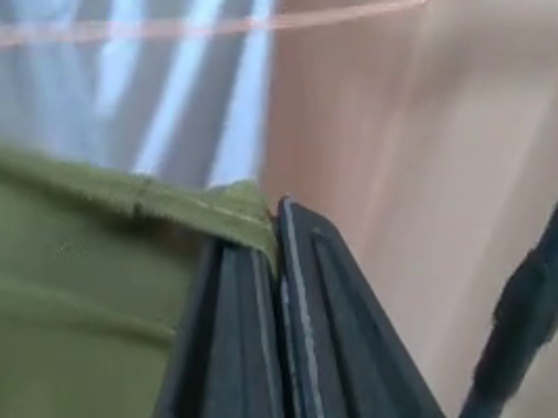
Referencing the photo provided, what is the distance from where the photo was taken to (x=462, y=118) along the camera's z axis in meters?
0.588

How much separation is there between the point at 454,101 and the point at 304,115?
0.424ft

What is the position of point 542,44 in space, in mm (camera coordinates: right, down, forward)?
(202, -126, 547)

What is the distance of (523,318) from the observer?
0.370m

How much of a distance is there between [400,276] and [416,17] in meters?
0.248

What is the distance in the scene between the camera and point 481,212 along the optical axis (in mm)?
622

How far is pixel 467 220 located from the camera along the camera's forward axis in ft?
2.066

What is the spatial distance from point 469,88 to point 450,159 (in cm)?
6.5

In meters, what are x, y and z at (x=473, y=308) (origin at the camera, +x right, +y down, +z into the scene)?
(0.188, 0.098, 0.670)

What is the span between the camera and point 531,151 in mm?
586

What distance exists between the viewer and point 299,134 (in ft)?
2.072

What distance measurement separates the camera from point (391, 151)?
0.617 m

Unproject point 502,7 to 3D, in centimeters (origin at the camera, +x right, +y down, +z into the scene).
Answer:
(17.0, -15.3, 54.1)

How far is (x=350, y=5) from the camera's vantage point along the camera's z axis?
570mm

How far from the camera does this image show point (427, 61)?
573 millimetres
